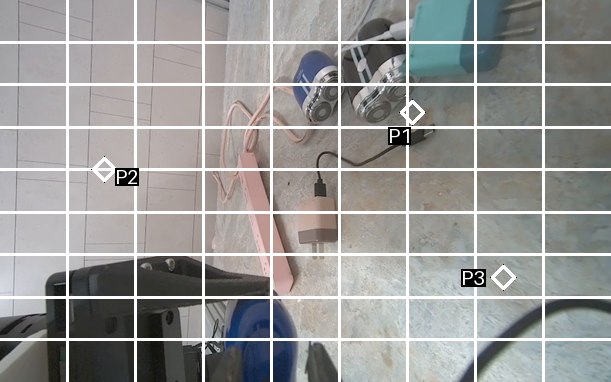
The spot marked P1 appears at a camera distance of 23 cm.
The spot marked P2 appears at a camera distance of 61 cm.
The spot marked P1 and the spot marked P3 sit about 12 cm from each other.
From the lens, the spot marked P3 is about 18 cm away.
